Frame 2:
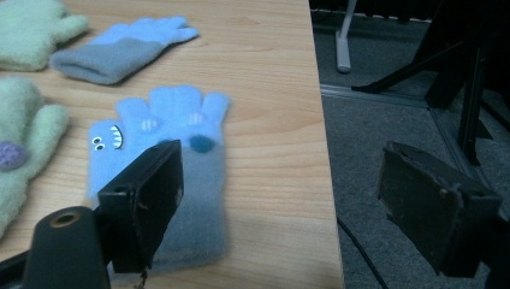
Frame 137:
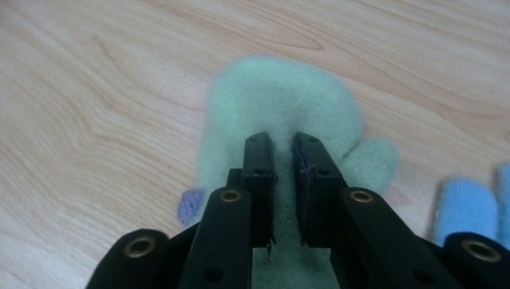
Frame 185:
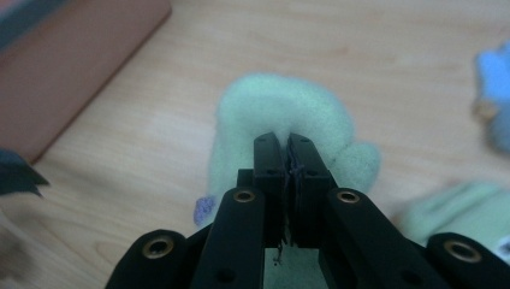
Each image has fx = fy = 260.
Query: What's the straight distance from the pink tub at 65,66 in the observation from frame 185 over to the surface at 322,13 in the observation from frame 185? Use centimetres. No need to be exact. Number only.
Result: 24
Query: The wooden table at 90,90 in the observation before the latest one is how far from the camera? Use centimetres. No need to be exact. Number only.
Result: 14
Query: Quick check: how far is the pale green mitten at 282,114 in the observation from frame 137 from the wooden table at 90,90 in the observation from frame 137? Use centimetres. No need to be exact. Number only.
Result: 11
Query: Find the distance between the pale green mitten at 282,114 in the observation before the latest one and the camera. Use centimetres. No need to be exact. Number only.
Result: 11
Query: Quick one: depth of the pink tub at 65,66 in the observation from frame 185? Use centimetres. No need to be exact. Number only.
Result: 20
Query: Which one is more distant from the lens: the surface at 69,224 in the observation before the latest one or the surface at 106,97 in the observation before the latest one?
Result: surface at 106,97 in the observation before the latest one
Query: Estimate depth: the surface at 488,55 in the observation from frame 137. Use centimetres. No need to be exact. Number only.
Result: 15
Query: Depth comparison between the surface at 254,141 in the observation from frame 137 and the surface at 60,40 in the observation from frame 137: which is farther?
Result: surface at 60,40 in the observation from frame 137
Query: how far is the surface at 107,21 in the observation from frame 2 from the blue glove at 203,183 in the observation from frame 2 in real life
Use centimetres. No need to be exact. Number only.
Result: 27
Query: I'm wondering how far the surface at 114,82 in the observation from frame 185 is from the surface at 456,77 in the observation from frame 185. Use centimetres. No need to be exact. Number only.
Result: 30
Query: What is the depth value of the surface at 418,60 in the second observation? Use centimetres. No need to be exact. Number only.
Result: 15
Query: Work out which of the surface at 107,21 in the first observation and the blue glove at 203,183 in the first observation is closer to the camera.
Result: blue glove at 203,183 in the first observation
